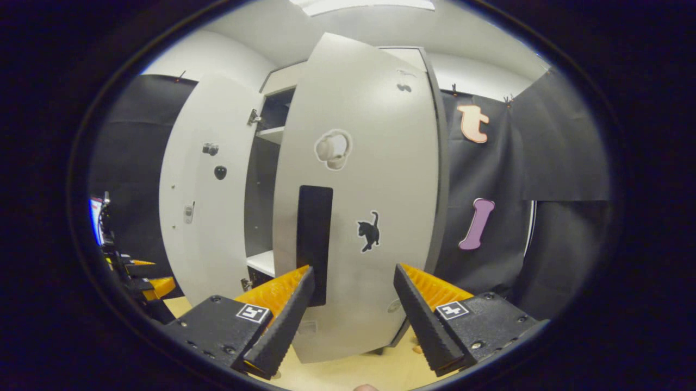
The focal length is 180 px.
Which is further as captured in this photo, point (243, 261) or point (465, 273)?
point (465, 273)

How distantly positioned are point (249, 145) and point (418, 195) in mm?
451

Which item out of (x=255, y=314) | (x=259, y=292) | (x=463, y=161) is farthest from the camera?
(x=463, y=161)

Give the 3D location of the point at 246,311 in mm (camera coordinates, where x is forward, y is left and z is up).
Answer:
(61, 54, -67)

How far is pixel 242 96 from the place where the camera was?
0.338m

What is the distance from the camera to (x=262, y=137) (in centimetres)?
44.3

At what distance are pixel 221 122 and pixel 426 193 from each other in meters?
0.497

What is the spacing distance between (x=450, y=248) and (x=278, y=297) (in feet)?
2.766

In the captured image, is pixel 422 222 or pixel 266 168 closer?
pixel 422 222

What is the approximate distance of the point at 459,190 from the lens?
0.686 m

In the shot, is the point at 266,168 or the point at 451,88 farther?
the point at 451,88

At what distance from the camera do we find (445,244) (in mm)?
714

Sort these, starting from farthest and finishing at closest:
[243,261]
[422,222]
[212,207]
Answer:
[243,261] → [212,207] → [422,222]

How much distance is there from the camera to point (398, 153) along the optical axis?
0.242 meters

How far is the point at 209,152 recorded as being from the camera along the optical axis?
0.975 feet

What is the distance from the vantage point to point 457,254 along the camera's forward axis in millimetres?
694

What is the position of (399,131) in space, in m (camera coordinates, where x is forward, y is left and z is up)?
(0.242, -0.079, 0.120)

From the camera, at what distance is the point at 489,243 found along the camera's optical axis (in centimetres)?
62.7

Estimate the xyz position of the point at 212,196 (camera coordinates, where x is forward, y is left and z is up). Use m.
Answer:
(0.322, 0.326, 0.008)

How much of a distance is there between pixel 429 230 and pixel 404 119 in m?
0.213

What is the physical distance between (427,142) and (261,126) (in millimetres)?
460

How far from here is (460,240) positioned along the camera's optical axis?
2.257 ft

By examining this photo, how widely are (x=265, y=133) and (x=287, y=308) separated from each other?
49.1 centimetres
